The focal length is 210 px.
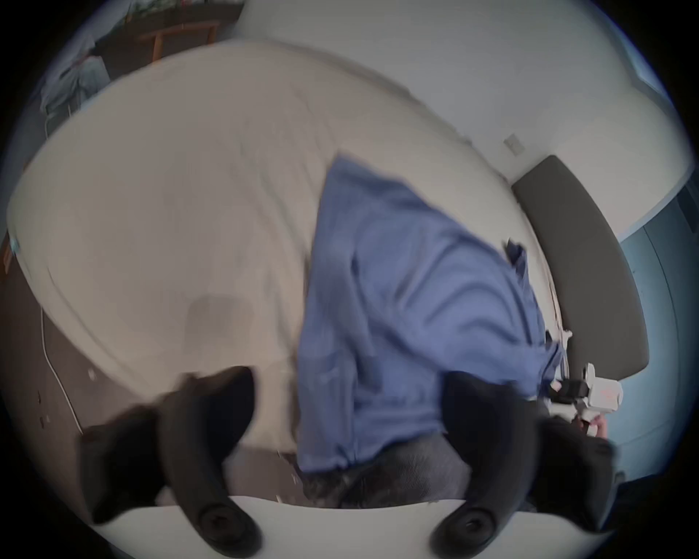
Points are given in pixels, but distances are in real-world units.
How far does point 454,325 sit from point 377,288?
0.12 metres

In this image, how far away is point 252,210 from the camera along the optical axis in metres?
0.17

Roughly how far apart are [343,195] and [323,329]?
15.2 cm

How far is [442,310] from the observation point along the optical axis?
0.24 meters

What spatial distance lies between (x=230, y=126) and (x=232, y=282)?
216 mm

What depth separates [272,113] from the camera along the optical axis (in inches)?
9.20

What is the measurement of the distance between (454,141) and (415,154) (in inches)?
23.33

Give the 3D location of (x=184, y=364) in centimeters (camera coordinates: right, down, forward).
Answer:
(-11.9, 6.1, 10.9)

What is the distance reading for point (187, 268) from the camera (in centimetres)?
13.1

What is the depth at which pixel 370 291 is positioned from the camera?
7.73 inches

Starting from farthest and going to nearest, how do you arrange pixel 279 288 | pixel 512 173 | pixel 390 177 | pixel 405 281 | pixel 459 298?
pixel 512 173, pixel 390 177, pixel 459 298, pixel 405 281, pixel 279 288

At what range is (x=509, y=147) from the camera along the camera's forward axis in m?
0.98

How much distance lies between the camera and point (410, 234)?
250 mm

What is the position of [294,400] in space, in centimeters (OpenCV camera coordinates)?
(-4.3, 9.2, 13.8)

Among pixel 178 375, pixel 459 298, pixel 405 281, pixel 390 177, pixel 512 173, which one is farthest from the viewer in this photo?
pixel 512 173

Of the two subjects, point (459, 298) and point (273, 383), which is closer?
point (273, 383)

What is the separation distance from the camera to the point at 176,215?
0.441 feet

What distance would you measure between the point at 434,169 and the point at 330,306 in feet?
1.40

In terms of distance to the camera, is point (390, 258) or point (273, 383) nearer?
point (273, 383)

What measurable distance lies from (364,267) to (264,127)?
0.764 ft

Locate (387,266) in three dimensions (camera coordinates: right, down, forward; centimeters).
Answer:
(4.1, -1.5, 22.0)

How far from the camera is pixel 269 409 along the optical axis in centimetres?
12.6

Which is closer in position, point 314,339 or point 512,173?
point 314,339
